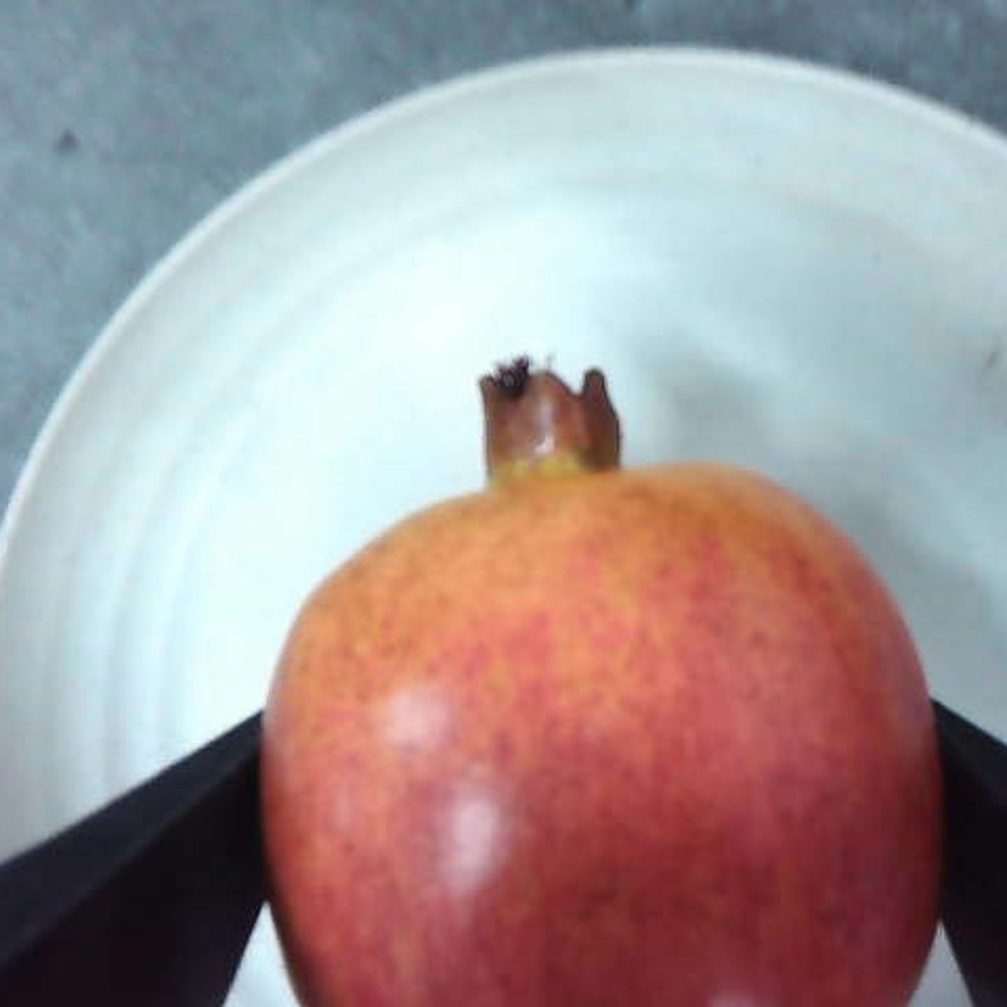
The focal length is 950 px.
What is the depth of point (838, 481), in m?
0.156
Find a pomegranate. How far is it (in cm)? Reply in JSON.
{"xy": [601, 754], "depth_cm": 7.7}
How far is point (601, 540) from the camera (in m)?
0.088
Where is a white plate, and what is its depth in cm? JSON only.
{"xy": [827, 288], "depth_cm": 16.2}
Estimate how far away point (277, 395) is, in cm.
16.6
